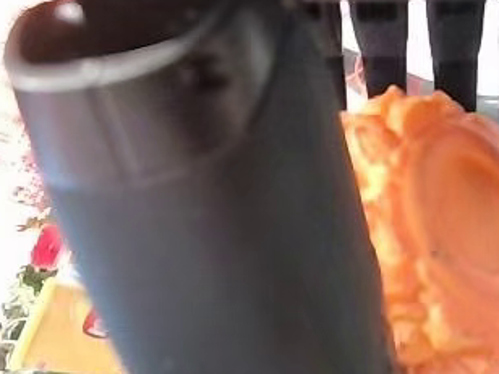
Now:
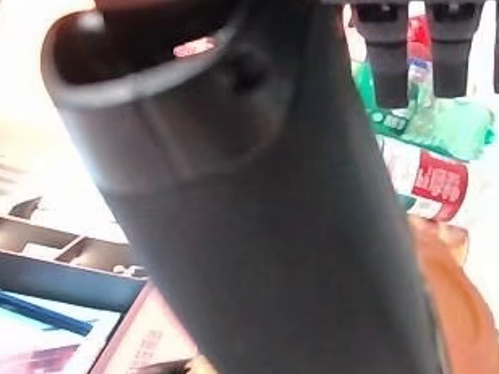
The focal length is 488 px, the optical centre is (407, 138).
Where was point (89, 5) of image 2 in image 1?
on the gripper
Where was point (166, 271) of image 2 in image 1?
on the gripper
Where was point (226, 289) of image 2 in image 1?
on the gripper
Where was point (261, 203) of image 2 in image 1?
on the gripper
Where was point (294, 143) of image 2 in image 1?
on the gripper
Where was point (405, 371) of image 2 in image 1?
on the gripper
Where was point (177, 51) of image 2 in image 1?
moved
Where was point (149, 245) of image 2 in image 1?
on the gripper
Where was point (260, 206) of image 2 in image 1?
on the gripper
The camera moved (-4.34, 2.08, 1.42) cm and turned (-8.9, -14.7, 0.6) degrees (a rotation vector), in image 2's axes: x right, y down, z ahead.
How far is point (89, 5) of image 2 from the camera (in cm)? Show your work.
Match in image 1: it moves with the camera, so can't triangulate
Depth by eye ≈ 5.2 cm
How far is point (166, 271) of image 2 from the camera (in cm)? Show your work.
Match in image 1: it moves with the camera, so can't triangulate
Depth by eye ≈ 5.7 cm
